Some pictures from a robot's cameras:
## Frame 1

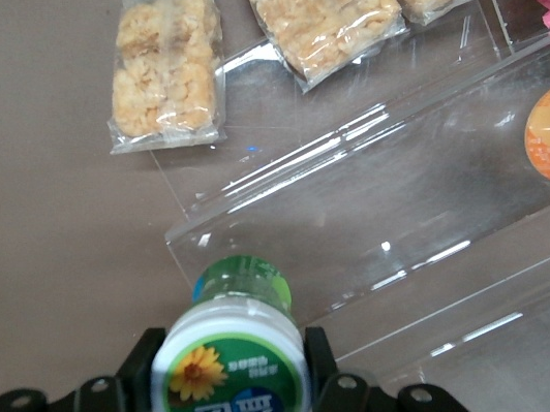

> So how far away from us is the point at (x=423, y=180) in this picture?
27.4 cm.
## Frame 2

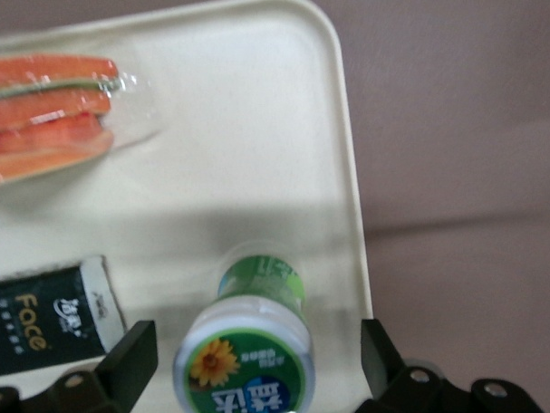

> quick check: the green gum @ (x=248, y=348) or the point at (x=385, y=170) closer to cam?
The green gum @ (x=248, y=348).
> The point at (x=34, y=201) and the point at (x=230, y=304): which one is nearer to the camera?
The point at (x=230, y=304).
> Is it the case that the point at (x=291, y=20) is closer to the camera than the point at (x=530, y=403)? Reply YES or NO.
NO.
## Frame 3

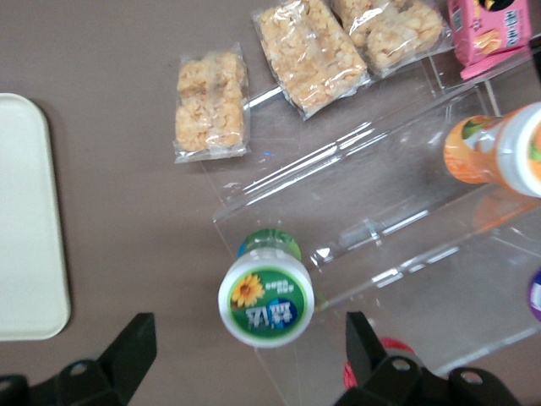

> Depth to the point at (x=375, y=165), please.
33.8 cm.
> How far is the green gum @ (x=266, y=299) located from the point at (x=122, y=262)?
24.2 cm.
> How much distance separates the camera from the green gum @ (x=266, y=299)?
18.3 cm.
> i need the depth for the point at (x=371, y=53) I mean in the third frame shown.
28.2 cm.
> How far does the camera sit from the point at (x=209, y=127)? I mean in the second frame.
19.8 cm.
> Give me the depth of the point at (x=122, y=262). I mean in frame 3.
36.0 cm.
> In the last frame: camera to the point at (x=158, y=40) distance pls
32.7 cm.
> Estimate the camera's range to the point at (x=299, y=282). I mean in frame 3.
18.2 cm.
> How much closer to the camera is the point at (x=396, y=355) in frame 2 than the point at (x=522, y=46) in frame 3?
15.6 cm.
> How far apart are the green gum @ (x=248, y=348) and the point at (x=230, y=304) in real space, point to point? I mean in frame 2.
1.8 cm.
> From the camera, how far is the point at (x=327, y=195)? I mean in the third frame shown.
34.4 cm.
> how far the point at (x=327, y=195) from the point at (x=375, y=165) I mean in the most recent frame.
5.9 cm.
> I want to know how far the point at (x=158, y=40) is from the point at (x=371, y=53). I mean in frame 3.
21.0 cm.
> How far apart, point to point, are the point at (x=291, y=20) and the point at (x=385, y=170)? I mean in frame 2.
9.7 cm.
